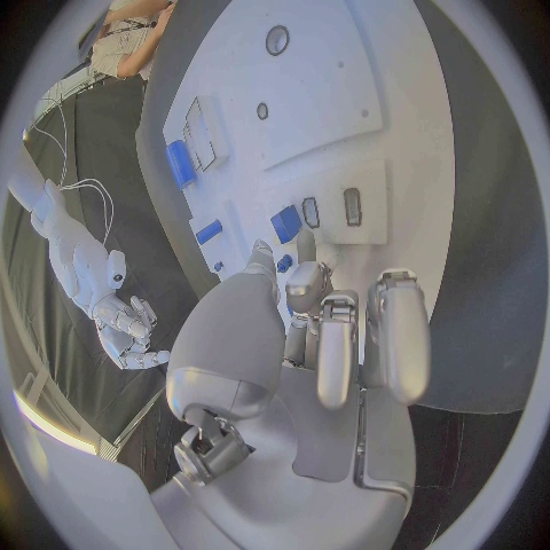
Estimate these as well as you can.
[request] For this photo, is the point at [282, 254] or the point at [178, 315] closer to the camera?
[reply] point at [282, 254]
[request] Report the point-to-point distance between the point at [172, 155] and the point at [410, 229]. In cm, please.
[reply] 30.3
[request] Would you say the point at [172, 155] sits under 8 cm away from the camera?
[reply] No.
